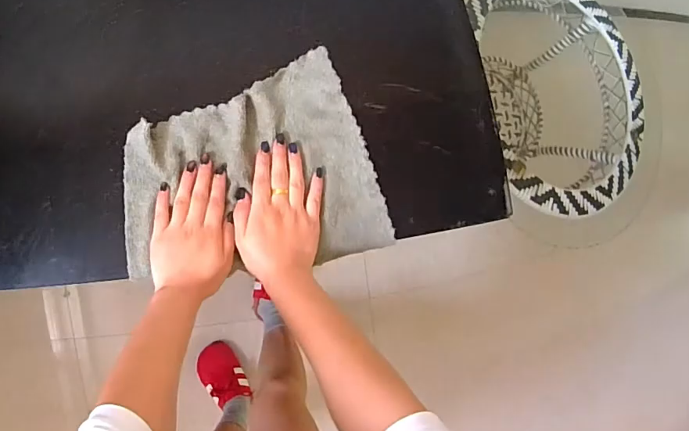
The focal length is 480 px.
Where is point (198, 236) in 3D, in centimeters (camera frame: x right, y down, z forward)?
(-14.7, 2.2, 47.4)

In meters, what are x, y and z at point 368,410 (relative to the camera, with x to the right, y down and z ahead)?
(0.025, 0.147, 0.349)

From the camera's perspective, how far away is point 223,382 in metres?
1.15

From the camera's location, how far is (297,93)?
0.53 metres

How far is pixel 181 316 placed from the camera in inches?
16.47

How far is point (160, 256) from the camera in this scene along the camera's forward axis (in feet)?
1.54

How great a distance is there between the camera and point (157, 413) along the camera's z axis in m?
0.31

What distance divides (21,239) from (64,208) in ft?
0.22

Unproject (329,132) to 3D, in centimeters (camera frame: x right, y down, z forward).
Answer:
(-1.6, -9.3, 54.4)

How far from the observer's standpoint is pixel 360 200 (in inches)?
21.43

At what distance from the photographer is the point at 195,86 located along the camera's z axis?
510 millimetres

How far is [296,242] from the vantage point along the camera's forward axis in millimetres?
498

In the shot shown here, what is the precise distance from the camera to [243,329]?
1309mm
